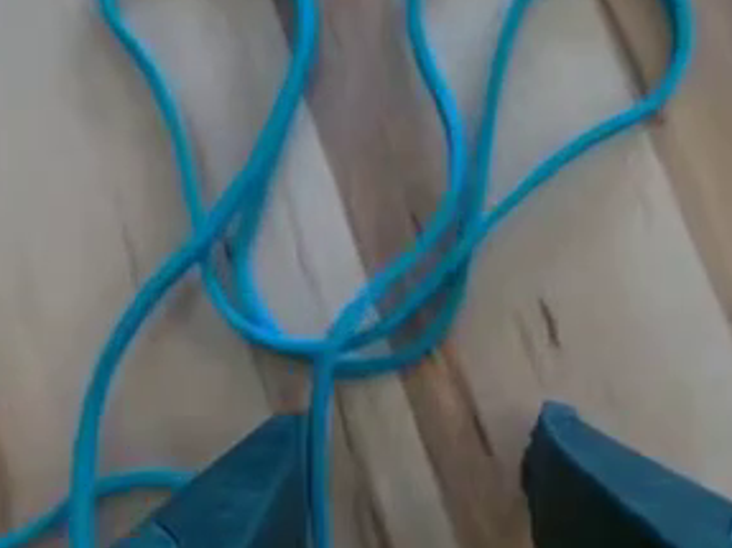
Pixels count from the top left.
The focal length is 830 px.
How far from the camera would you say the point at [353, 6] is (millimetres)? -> Around 123 millimetres.
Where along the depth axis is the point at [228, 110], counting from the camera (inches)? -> Around 4.8 inches.
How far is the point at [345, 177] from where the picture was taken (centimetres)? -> Around 11.9 centimetres.
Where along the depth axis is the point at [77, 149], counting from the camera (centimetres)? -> Around 12.2 centimetres.
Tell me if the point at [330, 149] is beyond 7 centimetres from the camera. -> Yep.
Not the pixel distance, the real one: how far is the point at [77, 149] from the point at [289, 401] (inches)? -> Around 1.9 inches.
